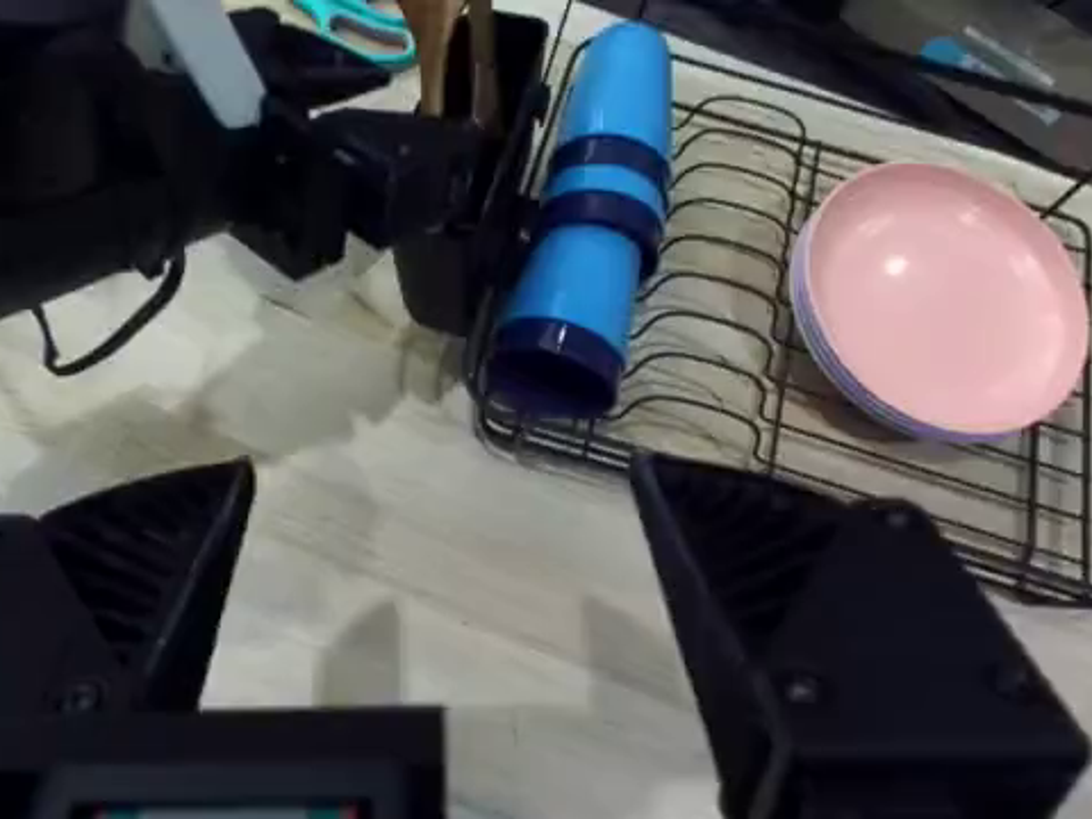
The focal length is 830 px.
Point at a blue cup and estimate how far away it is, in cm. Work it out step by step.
Position in the image: (560, 344)
Edges: (541, 205), (661, 240)
Span in the image = √((661 - 541)² + (240 - 205)²) = 125 px
Actual span ≈ 7.0 cm
Distance from the camera = focal length · actual span / span in the image = 830 · 7.0 / 125 = 46.5 cm
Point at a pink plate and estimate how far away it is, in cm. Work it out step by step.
Position in the image: (945, 287)
Edges: (812, 232), (1081, 367)
Span in the image = √((1081 - 812)² + (367 - 232)²) = 301 px
Actual span ≈ 17.1 cm
Distance from the camera = focal length · actual span / span in the image = 830 · 17.1 / 301 = 47.2 cm
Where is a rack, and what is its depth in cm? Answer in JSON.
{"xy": [731, 401], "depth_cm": 52.2}
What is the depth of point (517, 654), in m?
0.463
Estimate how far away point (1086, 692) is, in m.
0.477
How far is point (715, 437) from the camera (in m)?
0.513
